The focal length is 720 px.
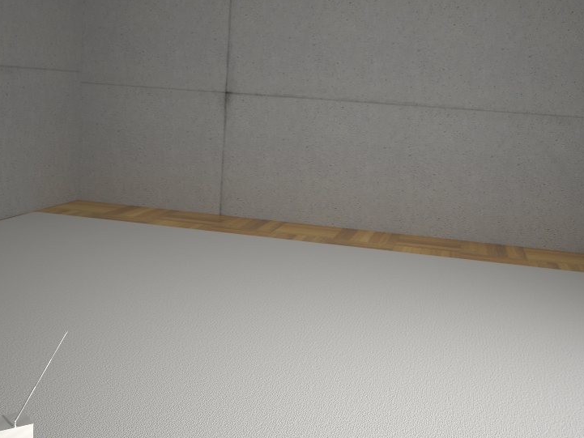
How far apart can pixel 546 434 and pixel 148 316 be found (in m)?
1.94

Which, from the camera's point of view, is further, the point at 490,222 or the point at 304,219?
the point at 304,219

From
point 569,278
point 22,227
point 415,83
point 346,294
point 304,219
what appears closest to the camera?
point 346,294

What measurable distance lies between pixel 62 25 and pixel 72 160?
3.97ft

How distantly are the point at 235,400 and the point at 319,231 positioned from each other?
11.0 feet

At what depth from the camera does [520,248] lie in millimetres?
5760

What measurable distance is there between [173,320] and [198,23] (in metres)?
3.45

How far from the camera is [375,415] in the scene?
2.65 metres

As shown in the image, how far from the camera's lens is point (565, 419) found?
2696mm

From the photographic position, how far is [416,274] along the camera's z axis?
15.5 feet

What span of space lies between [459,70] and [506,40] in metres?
0.43

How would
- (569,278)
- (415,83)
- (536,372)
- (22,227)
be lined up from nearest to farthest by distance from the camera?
(536,372) < (569,278) < (22,227) < (415,83)

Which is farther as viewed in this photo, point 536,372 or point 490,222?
point 490,222

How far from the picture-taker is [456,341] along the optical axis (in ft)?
11.4

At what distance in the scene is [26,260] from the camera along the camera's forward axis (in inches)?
177

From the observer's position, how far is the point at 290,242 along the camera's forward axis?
5477 mm

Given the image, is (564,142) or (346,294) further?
(564,142)

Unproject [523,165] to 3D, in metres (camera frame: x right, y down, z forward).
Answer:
(1.88, -0.43, 5.74)

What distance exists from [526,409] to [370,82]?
3682 millimetres

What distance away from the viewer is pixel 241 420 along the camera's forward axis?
2551 mm

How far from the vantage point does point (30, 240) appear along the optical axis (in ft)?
16.6

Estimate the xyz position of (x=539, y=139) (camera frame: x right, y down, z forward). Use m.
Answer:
(1.99, -0.64, 5.68)

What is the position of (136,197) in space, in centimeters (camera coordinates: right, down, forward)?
(-142, -20, 661)
